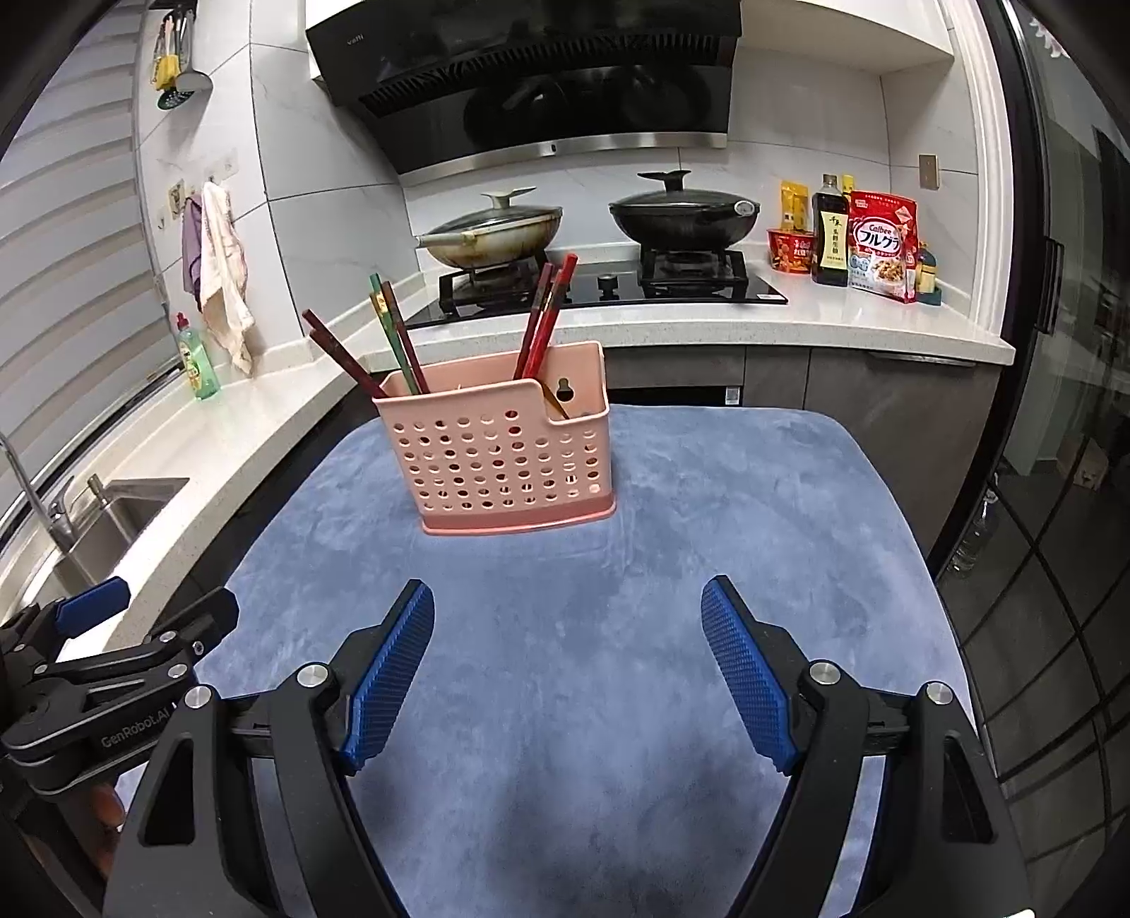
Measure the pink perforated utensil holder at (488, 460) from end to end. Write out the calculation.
Real size ≈ 17.9 cm
Edges: (398, 457), (608, 429)
Size in pixels = sqrt((608 - 398)^2 + (457 - 429)^2) = 212 px
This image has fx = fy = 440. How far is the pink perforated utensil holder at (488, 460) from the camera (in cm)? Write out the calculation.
Depth = focal length * real size / size in pixels = 440 * 17.9 / 212 = 37.2 cm
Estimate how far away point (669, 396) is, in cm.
73.8
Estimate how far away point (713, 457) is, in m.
0.453
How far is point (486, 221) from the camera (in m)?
0.775
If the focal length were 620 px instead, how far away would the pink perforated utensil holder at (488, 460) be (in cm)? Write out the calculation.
Depth = focal length * real size / size in pixels = 620 * 17.9 / 212 = 52.3 cm
